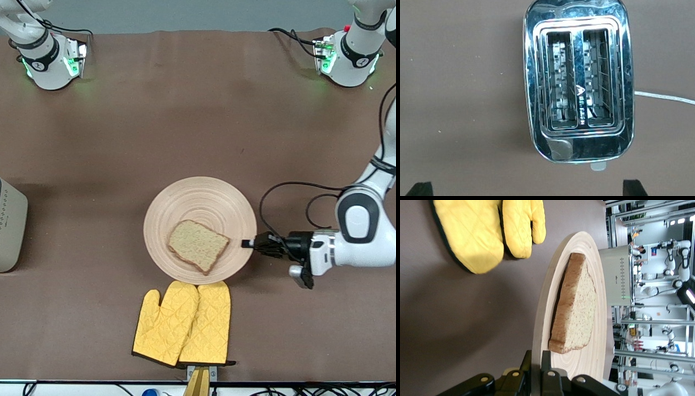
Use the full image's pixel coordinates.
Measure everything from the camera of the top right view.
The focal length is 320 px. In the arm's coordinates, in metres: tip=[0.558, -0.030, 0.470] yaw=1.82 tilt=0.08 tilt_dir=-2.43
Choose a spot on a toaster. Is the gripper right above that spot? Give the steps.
Toaster: at (579, 76)
Going straight down, the gripper lands at: (548, 101)
Offset right in the picture ≈ 0.045 m
Offset up in the picture ≈ 0.036 m
Picture right, in the arm's axes = (cos(yaw), sin(yaw)) = (cos(1.82), sin(1.82)) = (-0.247, 0.969)
Picture up, in the arm's axes = (-sin(yaw), cos(yaw)) = (-0.969, -0.247)
Move = offset right × picture right + offset up × picture up = 0.045 × (-0.247, 0.969) + 0.036 × (-0.969, -0.247) = (-0.046, 0.035) m
Target = tip + move = (0.558, -0.030) + (-0.046, 0.035) = (0.512, 0.005) m
Distance to move = √((-0.046)² + 0.035²) = 0.058 m
Lined up (within 0.02 m)? 0.058 ≥ 0.02, so no
